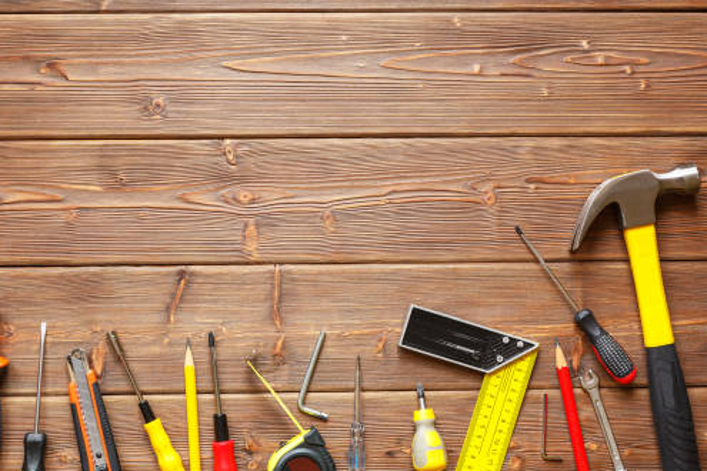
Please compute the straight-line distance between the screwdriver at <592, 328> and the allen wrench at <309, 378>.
~25.6 centimetres.

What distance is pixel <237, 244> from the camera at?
~83.7 centimetres.

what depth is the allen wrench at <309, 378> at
~82.2 centimetres.

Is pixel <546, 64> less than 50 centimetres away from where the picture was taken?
No.

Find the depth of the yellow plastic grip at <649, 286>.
~82.2 centimetres.

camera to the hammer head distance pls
~82.1 centimetres.

